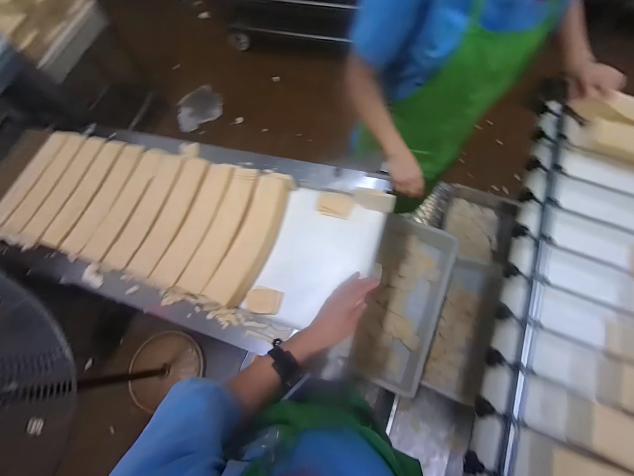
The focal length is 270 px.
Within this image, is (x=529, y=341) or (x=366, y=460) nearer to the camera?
(x=366, y=460)

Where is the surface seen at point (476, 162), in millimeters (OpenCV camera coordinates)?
(1176, -557, 1993)

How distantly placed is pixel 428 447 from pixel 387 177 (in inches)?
53.61

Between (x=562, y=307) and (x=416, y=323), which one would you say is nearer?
(x=562, y=307)

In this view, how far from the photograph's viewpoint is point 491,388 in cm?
56.2

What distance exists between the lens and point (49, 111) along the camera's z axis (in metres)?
1.117

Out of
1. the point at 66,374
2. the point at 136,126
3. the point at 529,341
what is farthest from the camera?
the point at 136,126

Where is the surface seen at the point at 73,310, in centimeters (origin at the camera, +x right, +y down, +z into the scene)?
(-125.5, 37.3, 139.2)

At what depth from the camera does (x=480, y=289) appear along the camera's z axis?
4.672 feet

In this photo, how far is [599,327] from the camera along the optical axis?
24.07 inches

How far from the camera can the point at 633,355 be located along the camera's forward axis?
0.553 meters

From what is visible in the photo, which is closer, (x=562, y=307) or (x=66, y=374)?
(x=562, y=307)

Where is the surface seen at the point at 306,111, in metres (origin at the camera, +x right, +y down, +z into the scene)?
(-0.088, -1.054, 2.249)

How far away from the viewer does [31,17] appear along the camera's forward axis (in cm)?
125.3

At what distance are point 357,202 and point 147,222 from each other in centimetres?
59.8

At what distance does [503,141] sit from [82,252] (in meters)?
2.371

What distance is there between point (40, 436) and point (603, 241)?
6.378 ft

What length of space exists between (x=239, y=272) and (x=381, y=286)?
0.728 meters

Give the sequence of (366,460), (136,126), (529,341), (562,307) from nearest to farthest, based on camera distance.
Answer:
(366,460), (529,341), (562,307), (136,126)

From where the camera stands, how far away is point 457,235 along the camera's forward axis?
1.666m

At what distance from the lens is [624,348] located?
0.568 meters

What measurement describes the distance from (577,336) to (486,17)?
726mm

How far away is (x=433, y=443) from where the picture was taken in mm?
1316
